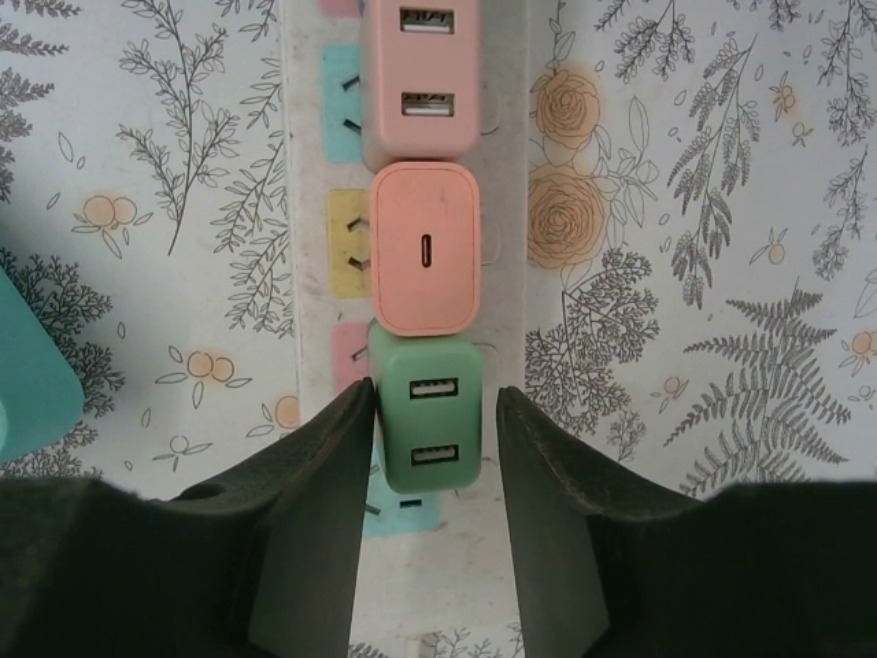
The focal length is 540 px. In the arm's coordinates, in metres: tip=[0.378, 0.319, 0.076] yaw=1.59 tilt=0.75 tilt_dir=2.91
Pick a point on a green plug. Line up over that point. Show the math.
Green plug: at (428, 418)
Where the gripper would land: (434, 396)
Offset right in the image ≈ -0.004 m
Offset up in the image ≈ -0.002 m
Image right, in the arm's axes = (cos(yaw), sin(yaw)) = (cos(1.59), sin(1.59)) = (-0.019, 1.000)
Image up, in the arm's axes = (-sin(yaw), cos(yaw)) = (-1.000, -0.019)
Move = offset right × image right + offset up × image up = -0.004 × (-0.019, 1.000) + (-0.002) × (-1.000, -0.019) = (0.002, -0.004) m
New position = tip + move = (0.378, 0.319) + (0.002, -0.004) = (0.380, 0.315) m
Distance to move = √(0.002² + (-0.004)²) = 0.004 m
Lined up to begin with (within 0.02 m)? 0.004 < 0.02, so yes
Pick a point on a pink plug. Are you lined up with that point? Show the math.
Pink plug: at (425, 248)
Where the gripper would land: (434, 396)
Offset right in the image ≈ -0.004 m
Offset up in the image ≈ 0.040 m
Image right, in the arm's axes = (cos(yaw), sin(yaw)) = (cos(1.59), sin(1.59)) = (-0.019, 1.000)
Image up, in the arm's axes = (-sin(yaw), cos(yaw)) = (-1.000, -0.019)
Move = offset right × image right + offset up × image up = -0.004 × (-0.019, 1.000) + 0.040 × (-1.000, -0.019) = (-0.040, -0.005) m
New position = tip + move = (0.378, 0.319) + (-0.040, -0.005) = (0.338, 0.314) m
Distance to move = √((-0.040)² + (-0.005)²) = 0.040 m
Lined up (within 0.02 m)? 0.040 ≥ 0.02, so no
